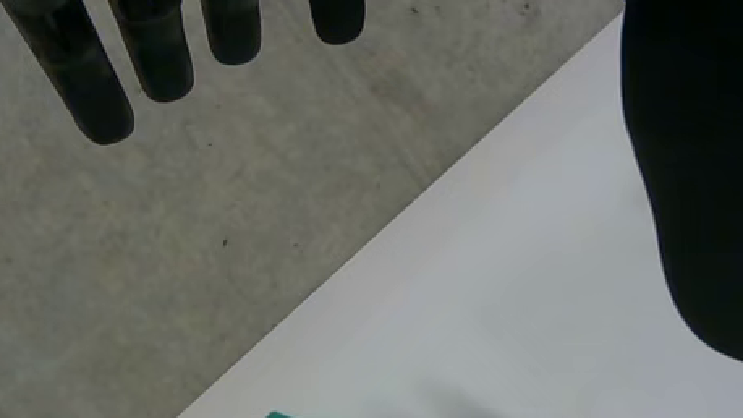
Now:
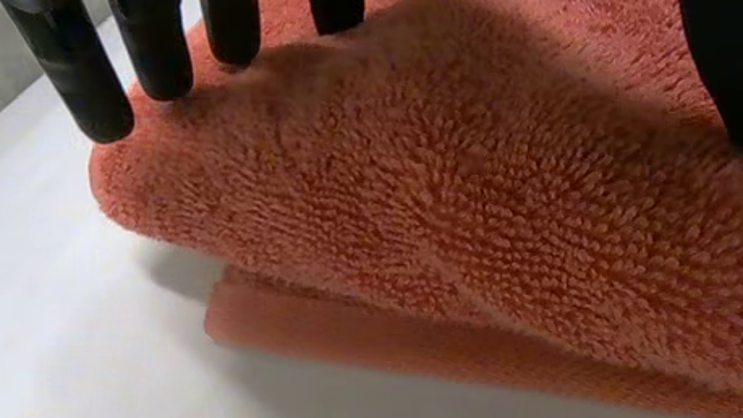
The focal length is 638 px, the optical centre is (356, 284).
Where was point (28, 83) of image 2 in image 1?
[451, 162]
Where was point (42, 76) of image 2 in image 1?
[466, 155]
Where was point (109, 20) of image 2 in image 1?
[521, 105]
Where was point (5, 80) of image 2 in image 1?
[435, 159]
